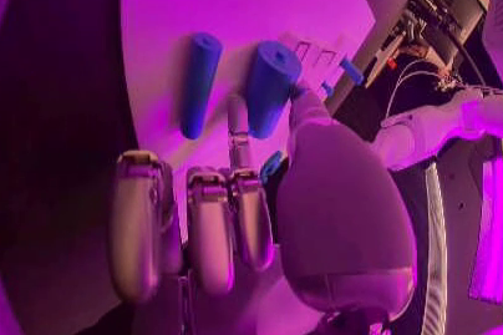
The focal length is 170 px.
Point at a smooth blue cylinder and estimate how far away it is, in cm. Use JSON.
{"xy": [206, 50], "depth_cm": 6.7}
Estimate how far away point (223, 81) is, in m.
0.107
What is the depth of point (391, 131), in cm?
35.2
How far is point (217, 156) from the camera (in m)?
0.177
